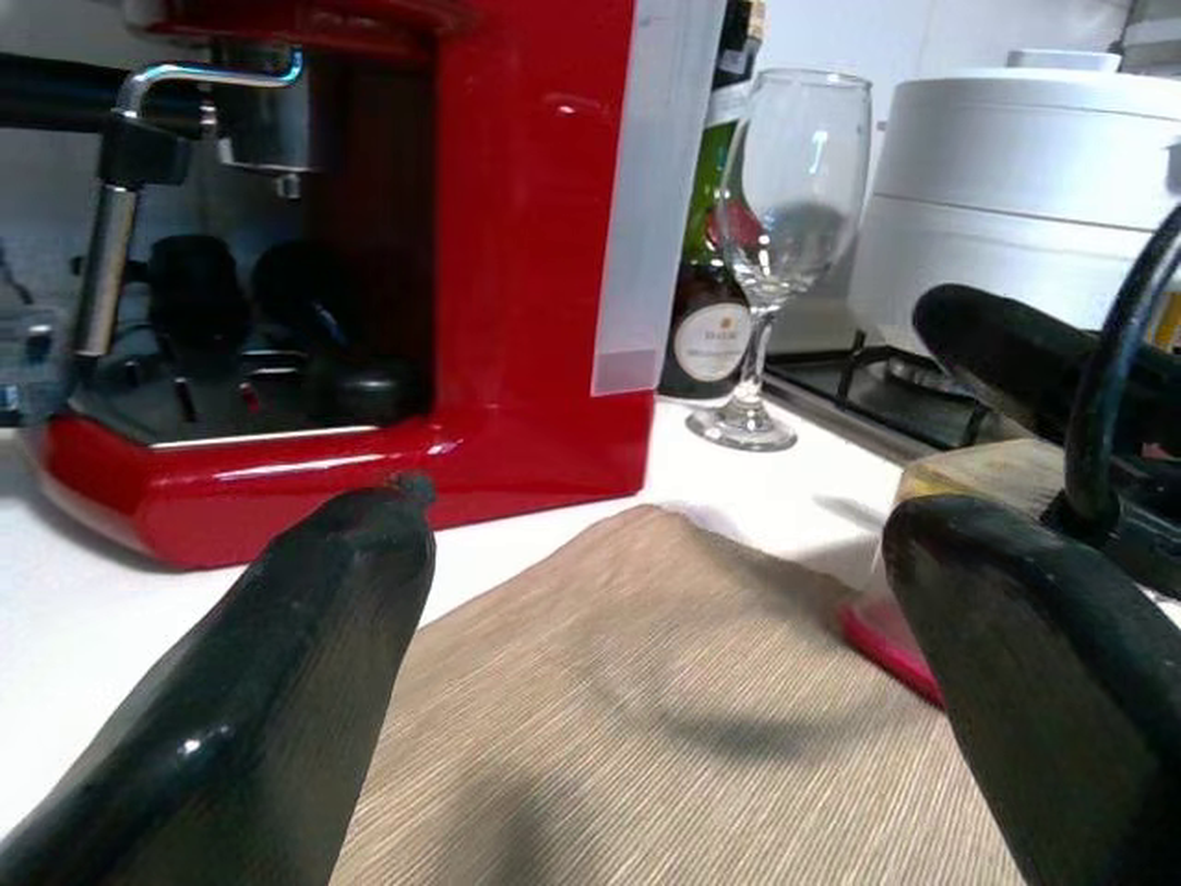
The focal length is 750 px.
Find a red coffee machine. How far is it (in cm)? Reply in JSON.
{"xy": [482, 155], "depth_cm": 27.3}
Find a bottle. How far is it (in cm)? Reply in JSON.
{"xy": [711, 318], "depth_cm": 47.5}
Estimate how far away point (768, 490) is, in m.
0.401
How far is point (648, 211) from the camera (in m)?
0.317
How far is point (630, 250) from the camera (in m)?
0.322
